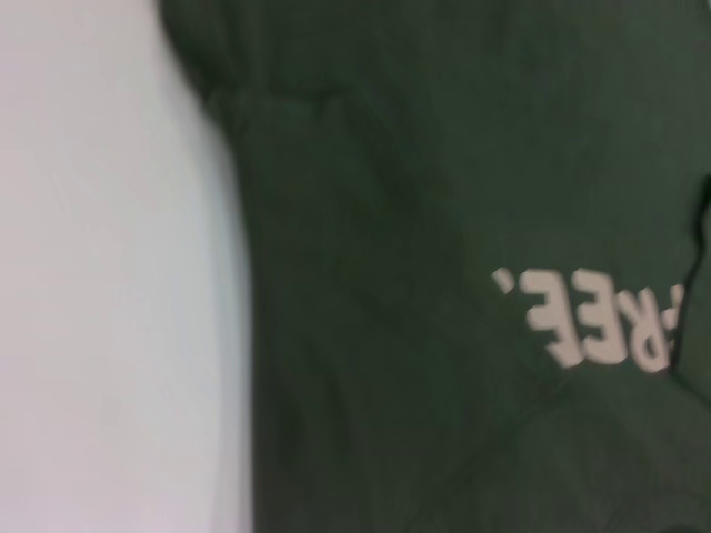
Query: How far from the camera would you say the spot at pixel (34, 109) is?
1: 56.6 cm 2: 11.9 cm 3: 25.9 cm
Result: 3
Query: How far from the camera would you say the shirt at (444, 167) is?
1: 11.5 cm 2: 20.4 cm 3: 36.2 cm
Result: 3
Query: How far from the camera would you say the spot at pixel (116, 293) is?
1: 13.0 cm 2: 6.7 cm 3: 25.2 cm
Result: 3
